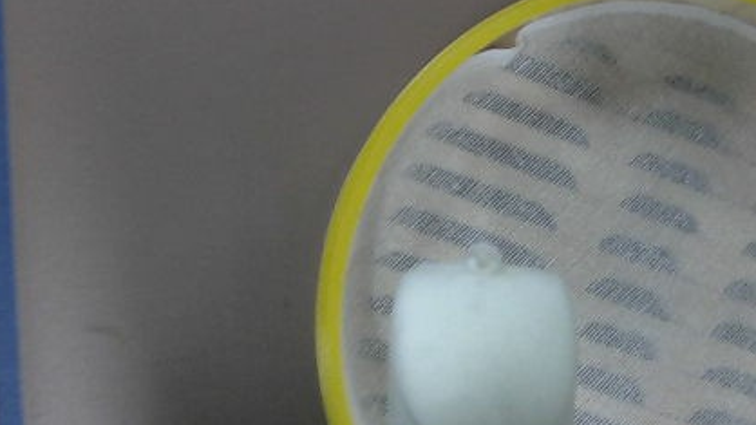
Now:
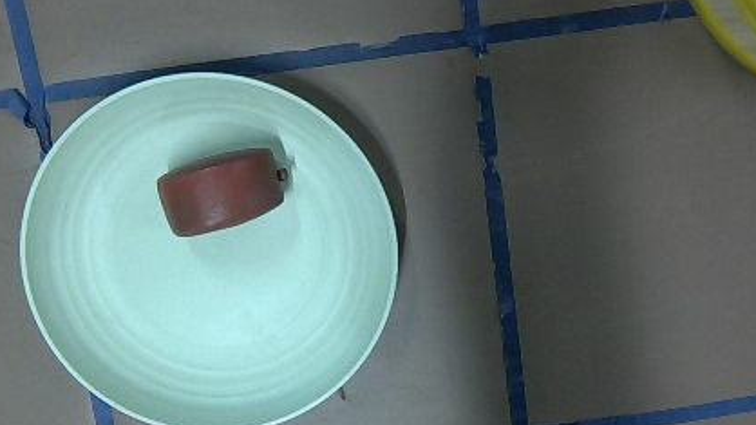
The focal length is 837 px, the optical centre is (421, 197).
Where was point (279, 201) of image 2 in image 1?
out of view
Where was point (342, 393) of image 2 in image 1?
out of view
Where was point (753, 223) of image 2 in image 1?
out of view
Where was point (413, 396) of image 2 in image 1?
out of view
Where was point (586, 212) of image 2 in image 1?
out of view
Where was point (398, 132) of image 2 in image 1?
out of view
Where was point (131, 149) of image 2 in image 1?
out of view
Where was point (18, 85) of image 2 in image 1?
out of view
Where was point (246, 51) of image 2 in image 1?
out of view
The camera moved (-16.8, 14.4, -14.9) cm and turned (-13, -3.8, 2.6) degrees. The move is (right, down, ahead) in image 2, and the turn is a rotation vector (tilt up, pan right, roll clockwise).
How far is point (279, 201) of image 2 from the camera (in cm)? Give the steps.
Match in image 1: out of view, so can't triangulate
Estimated depth ≈ 45.0 cm
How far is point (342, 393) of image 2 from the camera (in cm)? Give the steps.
Match in image 1: out of view, so can't triangulate
Estimated depth ≈ 49.4 cm
